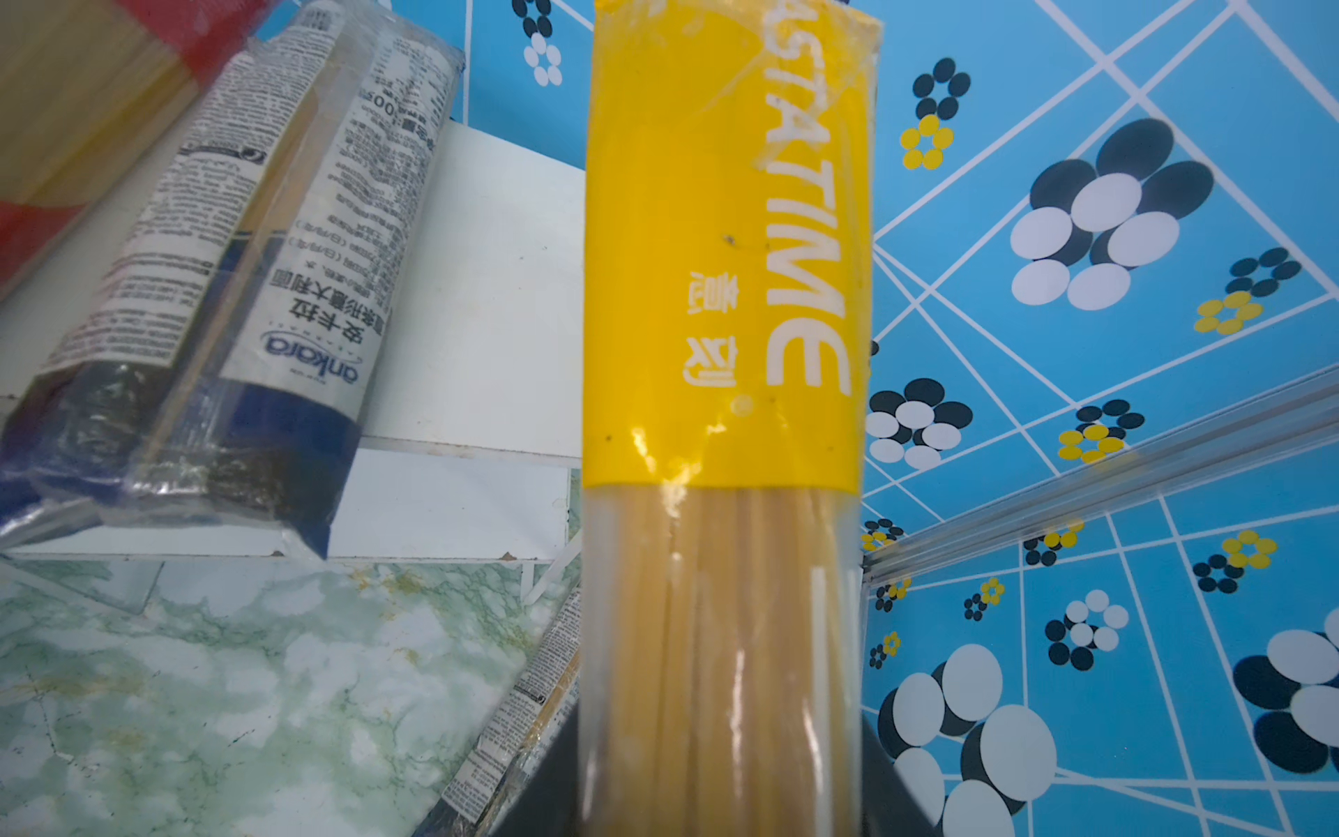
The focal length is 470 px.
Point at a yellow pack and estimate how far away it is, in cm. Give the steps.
Location: (732, 88)
Opposite edges: (586, 240), (870, 247)
Size in the image = sqrt((870 - 586)^2 + (247 - 240)^2) = 284 px
Actual size: about 4.9 cm
Depth = focal length * actual size / size in the image = 470 * 4.9 / 284 = 8.1 cm
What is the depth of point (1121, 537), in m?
0.476
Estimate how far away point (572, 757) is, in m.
0.068
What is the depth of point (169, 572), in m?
0.370
